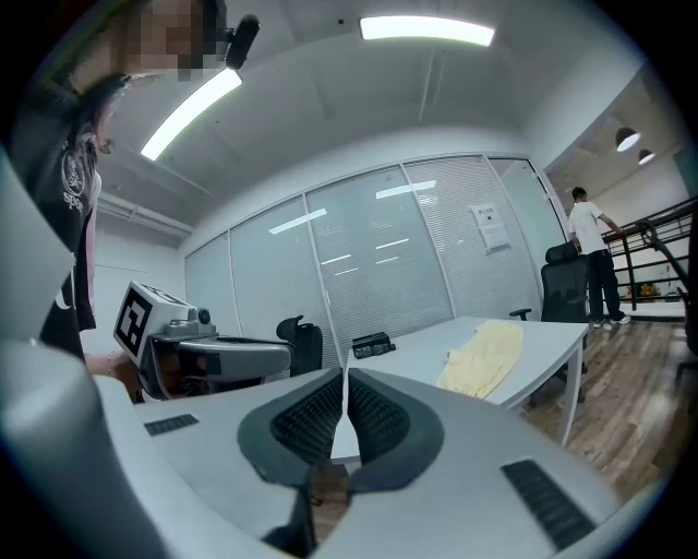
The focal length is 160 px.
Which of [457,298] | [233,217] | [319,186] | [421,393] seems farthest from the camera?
[233,217]

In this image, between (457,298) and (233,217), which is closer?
(457,298)

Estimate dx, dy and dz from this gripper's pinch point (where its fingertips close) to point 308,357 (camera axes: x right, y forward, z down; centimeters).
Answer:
(-25.0, 86.1, 40.8)

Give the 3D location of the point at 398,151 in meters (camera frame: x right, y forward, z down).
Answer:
(0.547, 1.501, -1.470)

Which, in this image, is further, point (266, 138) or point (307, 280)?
point (266, 138)

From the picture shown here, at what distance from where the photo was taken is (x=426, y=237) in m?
1.390

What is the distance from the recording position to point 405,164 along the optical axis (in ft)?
4.849

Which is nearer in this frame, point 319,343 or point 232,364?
point 232,364

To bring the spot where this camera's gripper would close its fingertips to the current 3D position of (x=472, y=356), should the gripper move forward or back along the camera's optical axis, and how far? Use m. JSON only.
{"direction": "forward", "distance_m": 0.370}

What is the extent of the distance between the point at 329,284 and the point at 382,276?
47.3cm

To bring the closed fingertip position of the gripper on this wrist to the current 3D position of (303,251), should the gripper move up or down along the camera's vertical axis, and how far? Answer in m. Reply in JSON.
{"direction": "up", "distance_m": 0.365}

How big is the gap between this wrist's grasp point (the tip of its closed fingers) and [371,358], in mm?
909

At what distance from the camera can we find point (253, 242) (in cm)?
165.8

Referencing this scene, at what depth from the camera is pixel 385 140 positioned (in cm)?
153.6

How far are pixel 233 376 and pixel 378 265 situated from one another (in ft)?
4.565

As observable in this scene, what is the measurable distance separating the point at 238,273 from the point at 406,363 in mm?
1854

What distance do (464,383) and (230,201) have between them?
2.752 meters

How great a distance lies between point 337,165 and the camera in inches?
62.48

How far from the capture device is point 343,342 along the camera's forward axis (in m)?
1.425

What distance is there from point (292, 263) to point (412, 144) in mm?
1887

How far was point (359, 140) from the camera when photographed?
5.191ft

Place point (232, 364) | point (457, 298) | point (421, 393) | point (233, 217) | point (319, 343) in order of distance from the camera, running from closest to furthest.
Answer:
point (421, 393)
point (232, 364)
point (319, 343)
point (457, 298)
point (233, 217)

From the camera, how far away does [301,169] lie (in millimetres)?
1650

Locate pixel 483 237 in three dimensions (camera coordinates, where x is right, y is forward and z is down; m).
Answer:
(1.290, 1.298, -0.445)

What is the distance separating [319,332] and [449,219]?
1.506 meters

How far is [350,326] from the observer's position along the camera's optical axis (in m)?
1.426

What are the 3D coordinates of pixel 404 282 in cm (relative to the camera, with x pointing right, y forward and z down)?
(47.5, 139.0, -1.4)
